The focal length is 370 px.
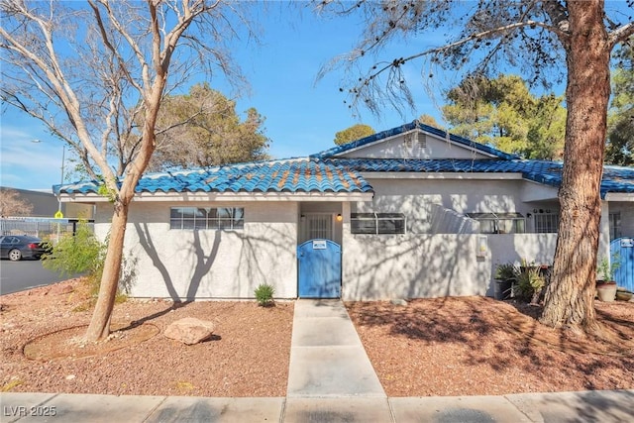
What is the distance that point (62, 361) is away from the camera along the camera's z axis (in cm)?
550

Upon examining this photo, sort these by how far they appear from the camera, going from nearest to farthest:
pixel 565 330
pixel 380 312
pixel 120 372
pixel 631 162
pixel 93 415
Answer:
pixel 93 415 → pixel 120 372 → pixel 565 330 → pixel 380 312 → pixel 631 162

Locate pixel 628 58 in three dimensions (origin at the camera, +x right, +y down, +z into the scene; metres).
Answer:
(8.02, -3.93, 9.61)

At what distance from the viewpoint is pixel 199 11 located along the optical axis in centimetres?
710

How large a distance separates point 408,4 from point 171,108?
47.9 feet

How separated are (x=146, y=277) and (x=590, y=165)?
32.7 feet

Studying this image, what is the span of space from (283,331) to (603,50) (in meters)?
7.55

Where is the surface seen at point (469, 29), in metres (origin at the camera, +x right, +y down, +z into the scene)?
(3.38, -4.05, 8.29)

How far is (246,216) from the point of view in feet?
31.6

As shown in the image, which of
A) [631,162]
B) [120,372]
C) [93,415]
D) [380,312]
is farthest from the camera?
[631,162]

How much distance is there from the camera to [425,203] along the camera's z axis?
39.6 ft

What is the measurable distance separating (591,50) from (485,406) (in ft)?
20.2

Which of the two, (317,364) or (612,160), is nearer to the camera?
(317,364)

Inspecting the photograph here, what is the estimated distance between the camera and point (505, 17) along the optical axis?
26.4 feet

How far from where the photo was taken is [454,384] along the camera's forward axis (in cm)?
476

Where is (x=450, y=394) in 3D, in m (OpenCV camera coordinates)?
(1.61, 2.22, 4.52)

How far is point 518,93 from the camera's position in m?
20.1

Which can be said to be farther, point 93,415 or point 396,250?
point 396,250

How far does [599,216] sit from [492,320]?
2.64 metres

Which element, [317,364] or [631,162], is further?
[631,162]

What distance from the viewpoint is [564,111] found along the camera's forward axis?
2291cm

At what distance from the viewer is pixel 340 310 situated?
28.0 ft

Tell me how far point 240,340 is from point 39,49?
7.43m
